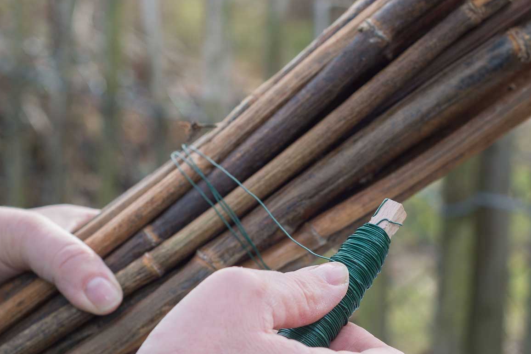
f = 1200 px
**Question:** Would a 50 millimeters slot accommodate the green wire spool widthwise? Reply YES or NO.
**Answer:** YES

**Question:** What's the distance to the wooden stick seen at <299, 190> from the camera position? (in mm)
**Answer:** 569 millimeters

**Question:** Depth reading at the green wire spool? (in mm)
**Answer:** 522 millimeters

